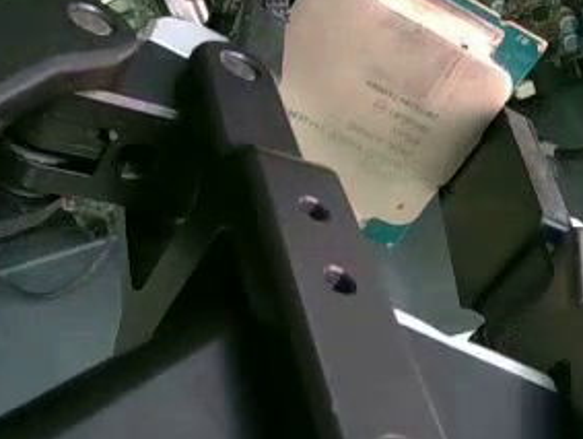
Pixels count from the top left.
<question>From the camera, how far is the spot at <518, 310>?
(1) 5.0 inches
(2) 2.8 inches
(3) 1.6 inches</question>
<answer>(1) 5.0 inches</answer>
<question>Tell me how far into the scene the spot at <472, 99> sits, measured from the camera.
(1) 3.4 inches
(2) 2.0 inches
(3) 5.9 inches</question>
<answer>(3) 5.9 inches</answer>
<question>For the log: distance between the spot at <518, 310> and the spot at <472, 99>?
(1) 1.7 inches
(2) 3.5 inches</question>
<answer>(1) 1.7 inches</answer>
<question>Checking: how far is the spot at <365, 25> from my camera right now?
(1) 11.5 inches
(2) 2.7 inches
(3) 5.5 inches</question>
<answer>(3) 5.5 inches</answer>
